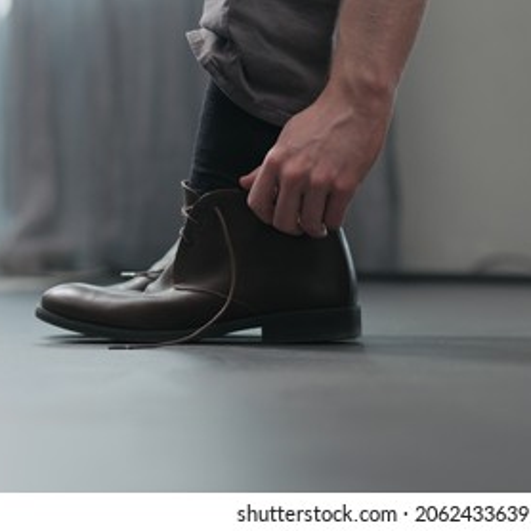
Q: Work out how far the brown leather boot at [224, 287] is from the boot sole at [270, 329].
A: About 0.06 m.
Q: Estimate depth: the boot sole at [270, 329].
A: About 1.78 m.
Q: Work out how far the brown leather boot at [224, 287] is from the camera's viewpoint.
A: About 1.77 m.
Q: The surface at [216, 279] — depth?
A: About 1.77 m.
Q: Are the camera and the surface at [228, 138] separated by more than 3 m?
A: No.
Q: The surface at [111, 335] is how far from the camera?
A: About 1.78 m.
Q: How far away from the viewer does the surface at [319, 60] sit?
A: About 1.74 m.
Q: Tell me the distance between the surface at [228, 138] and the surface at [111, 335].
A: About 0.21 m.
